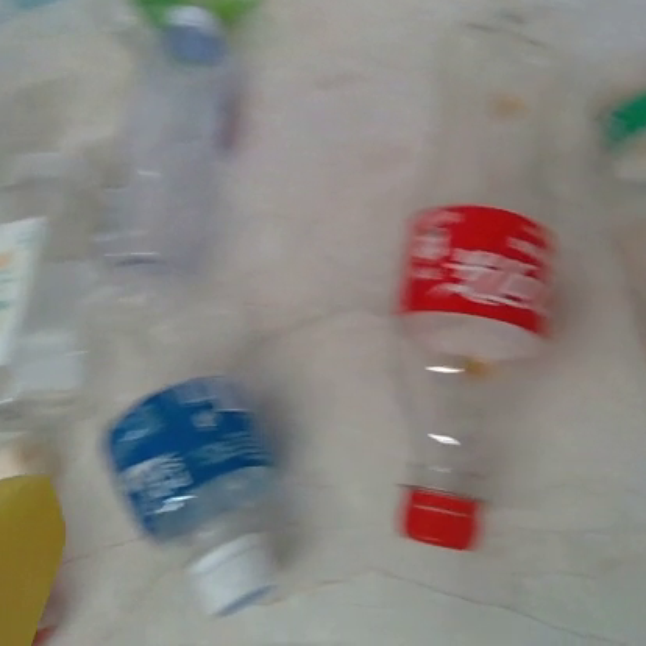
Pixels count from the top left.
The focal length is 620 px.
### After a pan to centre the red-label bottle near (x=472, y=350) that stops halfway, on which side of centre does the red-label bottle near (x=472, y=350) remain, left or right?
Right

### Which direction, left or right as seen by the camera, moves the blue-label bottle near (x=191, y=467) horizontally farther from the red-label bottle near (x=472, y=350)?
Left

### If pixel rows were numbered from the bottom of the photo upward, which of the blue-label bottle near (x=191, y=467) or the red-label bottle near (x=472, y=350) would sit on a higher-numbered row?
The red-label bottle

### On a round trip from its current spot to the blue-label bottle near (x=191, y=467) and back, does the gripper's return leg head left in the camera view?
No

